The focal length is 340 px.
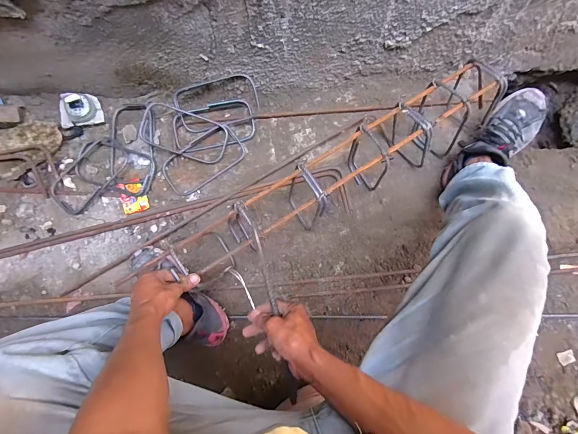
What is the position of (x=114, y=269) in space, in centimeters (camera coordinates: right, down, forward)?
(-42.2, 12.7, 82.7)

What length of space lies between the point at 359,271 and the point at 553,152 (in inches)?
24.80

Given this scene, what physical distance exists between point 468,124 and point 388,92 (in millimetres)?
231

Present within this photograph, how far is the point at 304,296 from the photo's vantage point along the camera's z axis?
82.0 cm

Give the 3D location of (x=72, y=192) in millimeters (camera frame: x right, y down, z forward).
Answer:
(-547, -63, 865)

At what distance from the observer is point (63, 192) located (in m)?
0.86

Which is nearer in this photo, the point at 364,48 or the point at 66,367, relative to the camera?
the point at 66,367

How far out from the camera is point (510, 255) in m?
0.41

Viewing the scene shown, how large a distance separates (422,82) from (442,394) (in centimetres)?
80.1

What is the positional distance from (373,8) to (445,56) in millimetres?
289

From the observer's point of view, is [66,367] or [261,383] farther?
[261,383]

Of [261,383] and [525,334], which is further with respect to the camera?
[261,383]

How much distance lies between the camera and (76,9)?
2.076 ft

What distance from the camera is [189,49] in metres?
0.74

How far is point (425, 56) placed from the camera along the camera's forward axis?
84.8cm

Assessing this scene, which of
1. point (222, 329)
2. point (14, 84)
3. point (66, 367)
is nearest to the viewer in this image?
point (66, 367)

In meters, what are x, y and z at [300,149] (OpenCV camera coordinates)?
(0.029, -0.176, 0.894)

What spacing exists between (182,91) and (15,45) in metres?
0.34

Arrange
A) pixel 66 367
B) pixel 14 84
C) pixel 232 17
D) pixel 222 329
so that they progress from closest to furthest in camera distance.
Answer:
pixel 66 367
pixel 232 17
pixel 222 329
pixel 14 84

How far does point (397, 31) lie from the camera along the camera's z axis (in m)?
0.75

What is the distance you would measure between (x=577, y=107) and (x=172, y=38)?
1.18 m

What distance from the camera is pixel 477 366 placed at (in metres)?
0.40

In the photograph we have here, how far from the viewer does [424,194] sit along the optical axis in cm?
87.3
